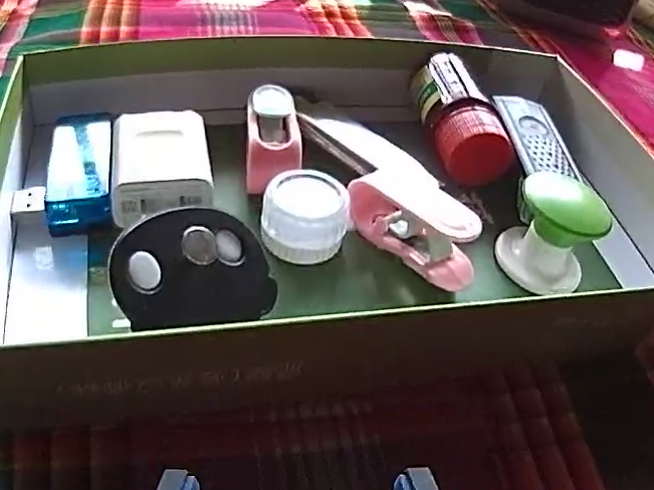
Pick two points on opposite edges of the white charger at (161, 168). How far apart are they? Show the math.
True size ≈ 3.1 cm
Opposite edges: (113, 173), (210, 163)
Size in the image = √((210 - 113)² + (173 - 163)²) = 98 px
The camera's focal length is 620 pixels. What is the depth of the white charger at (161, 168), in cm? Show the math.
Depth = focal length × true size / size in the image = 620 × 3.1 / 98 = 19.6 cm
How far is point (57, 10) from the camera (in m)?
0.313
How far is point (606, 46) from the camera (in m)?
0.387
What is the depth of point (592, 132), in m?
0.242
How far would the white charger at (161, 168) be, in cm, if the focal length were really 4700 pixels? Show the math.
Depth = focal length × true size / size in the image = 4700 × 3.1 / 98 = 148.7 cm
